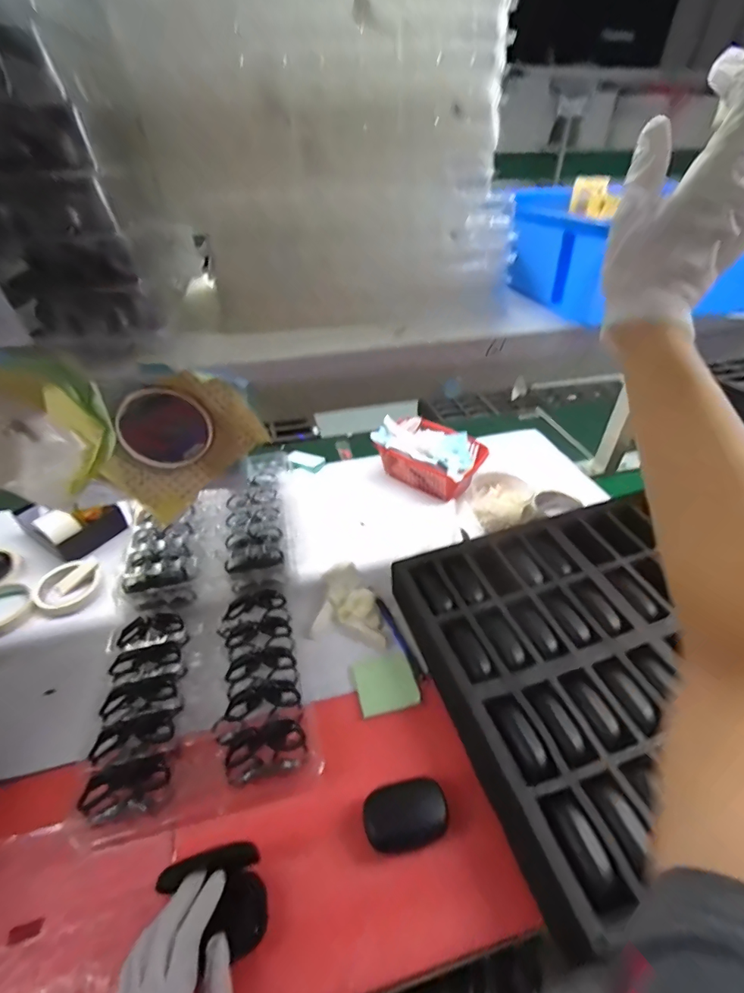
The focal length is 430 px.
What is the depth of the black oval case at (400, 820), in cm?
45.4
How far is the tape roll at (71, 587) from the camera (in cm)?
70.3
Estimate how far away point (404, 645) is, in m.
0.622
